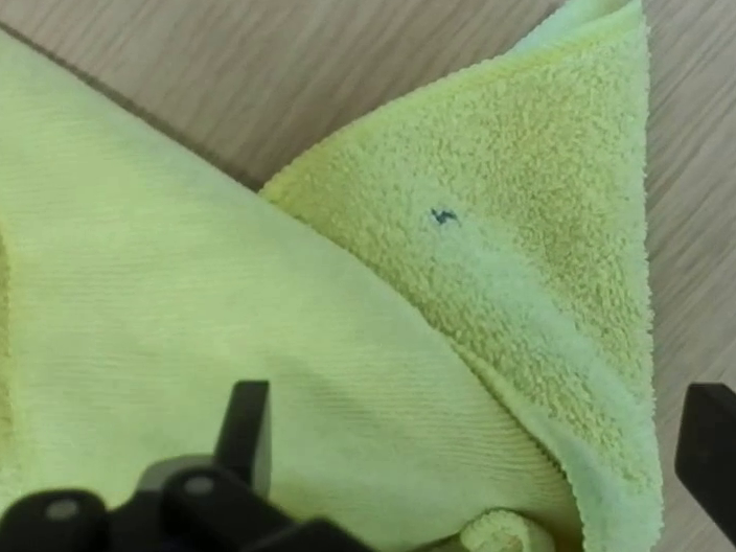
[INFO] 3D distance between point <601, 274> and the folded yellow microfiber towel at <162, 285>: 12.2 cm
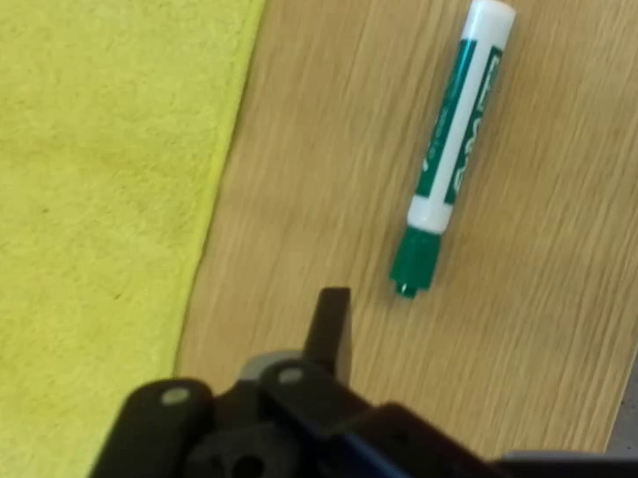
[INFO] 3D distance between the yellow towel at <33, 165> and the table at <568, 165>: 21.6 cm
